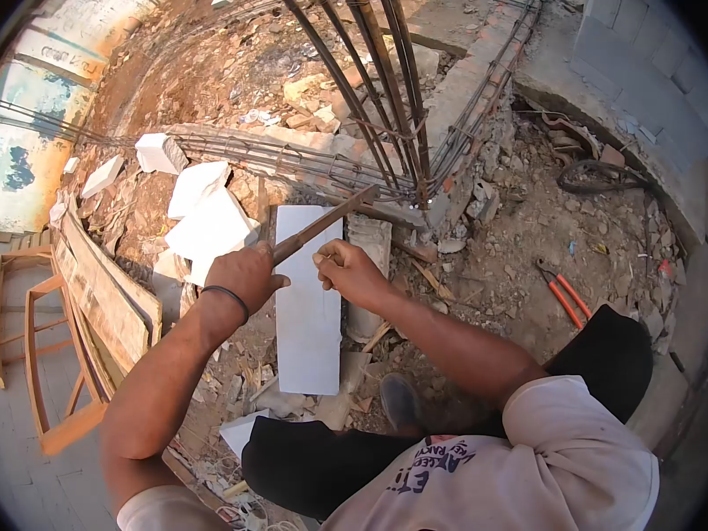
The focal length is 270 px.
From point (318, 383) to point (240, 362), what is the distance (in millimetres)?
363

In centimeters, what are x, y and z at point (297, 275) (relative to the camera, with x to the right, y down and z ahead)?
(-16.5, 2.8, 78.9)

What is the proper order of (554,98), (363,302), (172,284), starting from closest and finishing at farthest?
(363,302)
(554,98)
(172,284)

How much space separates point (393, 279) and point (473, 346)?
58.7cm

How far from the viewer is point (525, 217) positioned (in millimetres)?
636

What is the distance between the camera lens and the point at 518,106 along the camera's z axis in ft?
2.373

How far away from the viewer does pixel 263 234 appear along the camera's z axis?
2.934 ft

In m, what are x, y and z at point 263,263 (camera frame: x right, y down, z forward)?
(-0.117, -0.003, 0.339)

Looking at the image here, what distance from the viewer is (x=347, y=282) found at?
1.257 feet

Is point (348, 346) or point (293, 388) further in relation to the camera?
point (348, 346)

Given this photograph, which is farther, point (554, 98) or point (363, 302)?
point (554, 98)

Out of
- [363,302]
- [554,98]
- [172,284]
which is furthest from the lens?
[172,284]

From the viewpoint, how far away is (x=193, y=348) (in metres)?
0.240

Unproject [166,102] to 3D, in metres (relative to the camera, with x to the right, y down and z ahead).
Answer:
(-1.089, -0.971, 1.094)

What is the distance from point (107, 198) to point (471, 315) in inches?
86.26

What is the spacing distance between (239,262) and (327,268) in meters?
0.128

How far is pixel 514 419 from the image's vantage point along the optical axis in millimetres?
228

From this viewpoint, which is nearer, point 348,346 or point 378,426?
point 378,426

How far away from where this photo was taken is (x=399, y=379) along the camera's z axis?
0.669 meters

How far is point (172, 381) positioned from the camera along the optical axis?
0.678 ft

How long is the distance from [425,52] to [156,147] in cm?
104.8

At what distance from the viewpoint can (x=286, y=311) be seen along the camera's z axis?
0.787m

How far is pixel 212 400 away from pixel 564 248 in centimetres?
140.6
